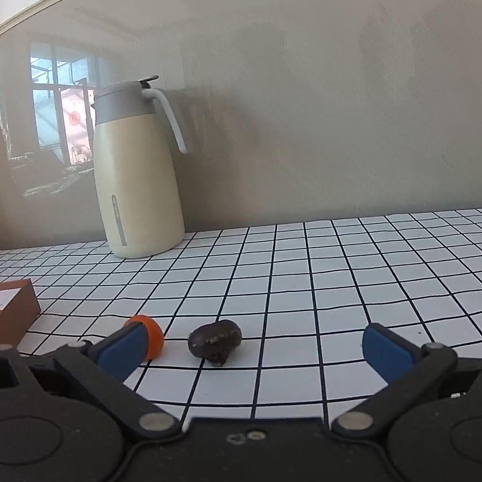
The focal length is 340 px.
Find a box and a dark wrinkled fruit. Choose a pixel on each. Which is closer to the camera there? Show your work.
Box: pixel (16, 298), depth: about 30.4 cm
Dark wrinkled fruit: pixel (211, 341), depth: about 24.3 cm
Compare the depths: 24.3 < 30.4
Closer to the camera: dark wrinkled fruit
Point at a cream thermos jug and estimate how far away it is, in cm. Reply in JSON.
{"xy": [136, 184], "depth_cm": 46.9}
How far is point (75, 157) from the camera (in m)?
0.601
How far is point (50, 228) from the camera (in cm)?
65.9
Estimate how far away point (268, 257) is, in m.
0.449
